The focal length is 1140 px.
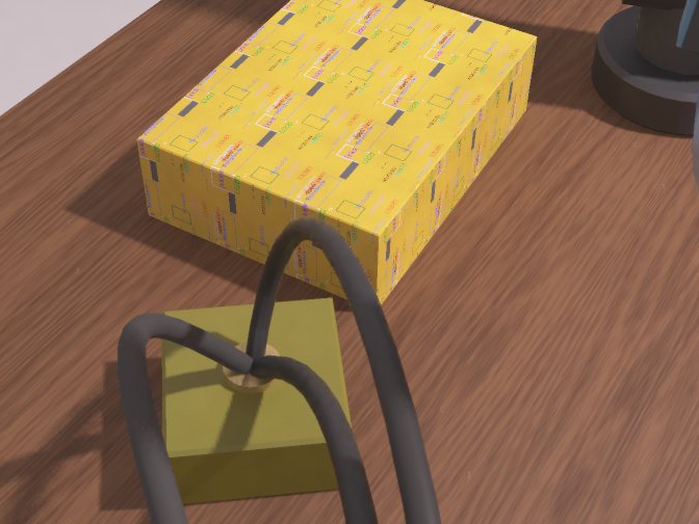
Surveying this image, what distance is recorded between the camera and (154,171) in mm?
677

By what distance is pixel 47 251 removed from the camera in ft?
2.257

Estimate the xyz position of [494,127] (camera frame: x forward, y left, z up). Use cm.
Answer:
(73.3, -9.3, 8.7)

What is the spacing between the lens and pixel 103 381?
619 mm

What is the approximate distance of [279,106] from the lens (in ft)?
2.257

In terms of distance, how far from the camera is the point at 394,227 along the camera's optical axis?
62.9 cm

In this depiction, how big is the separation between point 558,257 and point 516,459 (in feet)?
0.497

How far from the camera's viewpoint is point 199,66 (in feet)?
2.690

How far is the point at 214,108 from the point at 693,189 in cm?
30.9

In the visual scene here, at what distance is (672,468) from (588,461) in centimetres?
4.3

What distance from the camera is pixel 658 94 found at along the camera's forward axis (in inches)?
29.54

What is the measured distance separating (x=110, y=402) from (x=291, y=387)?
0.110 meters

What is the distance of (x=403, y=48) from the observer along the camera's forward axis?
2.400 ft

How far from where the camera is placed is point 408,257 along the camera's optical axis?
67.1cm

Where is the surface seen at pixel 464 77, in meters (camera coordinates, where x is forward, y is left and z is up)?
(0.710, -0.072, 0.115)

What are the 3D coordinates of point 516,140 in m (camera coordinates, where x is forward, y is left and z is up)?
(0.765, -0.112, 0.081)

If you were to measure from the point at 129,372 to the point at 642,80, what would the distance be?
1.553 feet

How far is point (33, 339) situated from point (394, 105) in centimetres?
25.1
